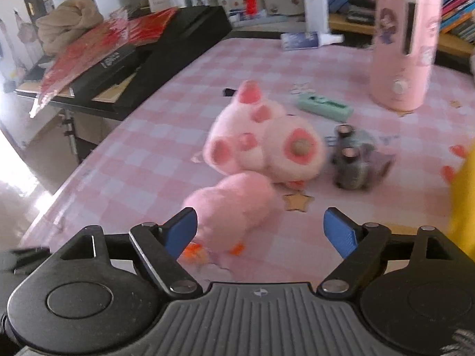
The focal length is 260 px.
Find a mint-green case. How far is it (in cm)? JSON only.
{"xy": [324, 106], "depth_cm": 30.9}
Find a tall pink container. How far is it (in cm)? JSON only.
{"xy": [403, 49], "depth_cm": 24.8}
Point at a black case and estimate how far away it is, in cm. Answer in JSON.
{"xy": [185, 35], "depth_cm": 48.1}
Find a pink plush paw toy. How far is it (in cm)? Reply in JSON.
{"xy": [261, 142], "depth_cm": 21.3}
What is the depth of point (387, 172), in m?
0.225
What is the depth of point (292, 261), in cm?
19.4
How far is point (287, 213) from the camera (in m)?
0.228
